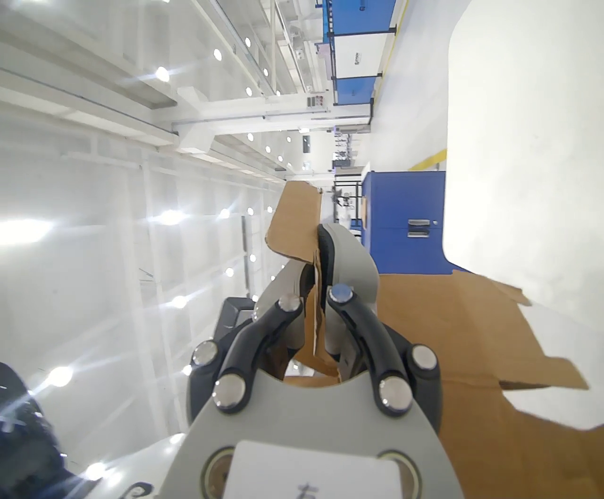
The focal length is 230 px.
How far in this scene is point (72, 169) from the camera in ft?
8.757

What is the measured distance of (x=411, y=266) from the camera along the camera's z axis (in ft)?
3.923

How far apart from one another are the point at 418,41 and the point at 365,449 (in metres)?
3.846

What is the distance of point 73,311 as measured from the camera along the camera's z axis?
254.3 centimetres

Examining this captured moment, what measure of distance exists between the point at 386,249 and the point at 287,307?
1.220 meters

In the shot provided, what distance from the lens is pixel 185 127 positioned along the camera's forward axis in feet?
13.152

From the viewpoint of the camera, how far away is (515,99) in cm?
35.9

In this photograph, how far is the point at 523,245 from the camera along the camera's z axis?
0.345m

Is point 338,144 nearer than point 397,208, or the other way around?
point 397,208

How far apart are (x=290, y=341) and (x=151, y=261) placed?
170.82 inches

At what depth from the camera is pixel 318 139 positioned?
6532 mm

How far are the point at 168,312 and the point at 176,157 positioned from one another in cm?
283.9

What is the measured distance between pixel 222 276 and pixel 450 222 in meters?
5.124

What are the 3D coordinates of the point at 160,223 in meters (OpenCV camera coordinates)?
(-2.522, -0.246, 3.786)

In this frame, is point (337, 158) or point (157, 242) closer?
point (157, 242)

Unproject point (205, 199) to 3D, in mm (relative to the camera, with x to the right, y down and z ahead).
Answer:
(-2173, -828, 4809)

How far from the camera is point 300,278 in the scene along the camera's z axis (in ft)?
0.339

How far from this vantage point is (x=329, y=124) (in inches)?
203.83

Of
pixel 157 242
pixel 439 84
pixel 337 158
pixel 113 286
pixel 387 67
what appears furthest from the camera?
pixel 337 158

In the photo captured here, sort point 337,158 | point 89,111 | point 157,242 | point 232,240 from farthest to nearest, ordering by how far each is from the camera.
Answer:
point 337,158 > point 232,240 > point 157,242 > point 89,111

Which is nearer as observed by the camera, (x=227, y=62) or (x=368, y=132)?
(x=227, y=62)

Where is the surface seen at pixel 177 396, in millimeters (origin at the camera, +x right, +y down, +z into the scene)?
(-2251, 2737, 3685)

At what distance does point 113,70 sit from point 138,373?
4344mm
